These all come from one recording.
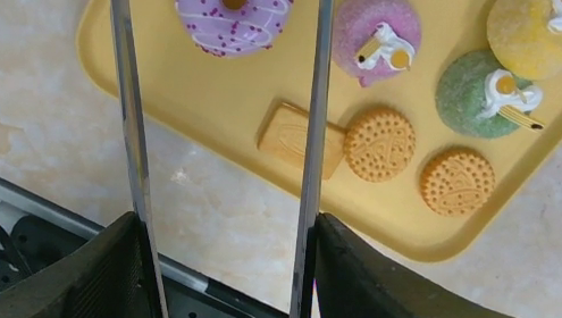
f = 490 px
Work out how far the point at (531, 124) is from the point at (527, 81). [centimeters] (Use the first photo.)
About 2.6 centimeters
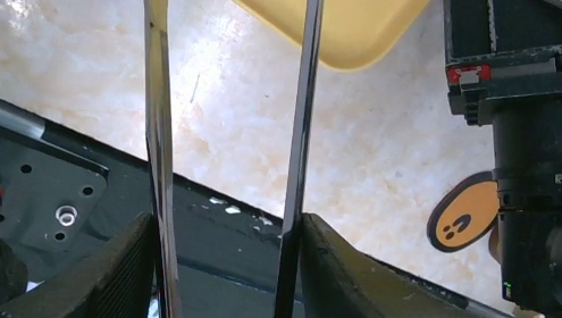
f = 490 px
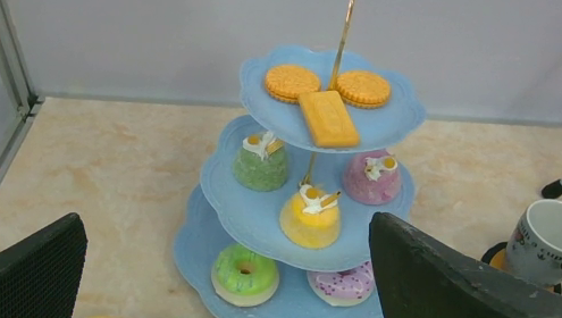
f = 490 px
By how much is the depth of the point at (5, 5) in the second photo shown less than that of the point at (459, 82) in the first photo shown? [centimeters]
7.9 centimeters
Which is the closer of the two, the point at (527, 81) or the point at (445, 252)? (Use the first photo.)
The point at (527, 81)
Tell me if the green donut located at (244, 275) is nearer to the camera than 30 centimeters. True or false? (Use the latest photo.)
False
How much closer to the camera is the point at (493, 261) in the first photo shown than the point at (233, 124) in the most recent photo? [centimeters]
10.8 centimeters
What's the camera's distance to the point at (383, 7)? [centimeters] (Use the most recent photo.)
About 66.4 centimeters
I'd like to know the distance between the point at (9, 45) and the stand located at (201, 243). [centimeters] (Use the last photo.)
About 41.8 centimeters
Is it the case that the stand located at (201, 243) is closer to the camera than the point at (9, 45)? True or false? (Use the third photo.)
True
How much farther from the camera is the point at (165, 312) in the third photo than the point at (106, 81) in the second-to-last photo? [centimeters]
20.8 centimeters
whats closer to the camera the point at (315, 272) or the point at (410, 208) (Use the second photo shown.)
The point at (315, 272)
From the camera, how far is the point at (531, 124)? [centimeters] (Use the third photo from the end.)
About 30.8 centimeters
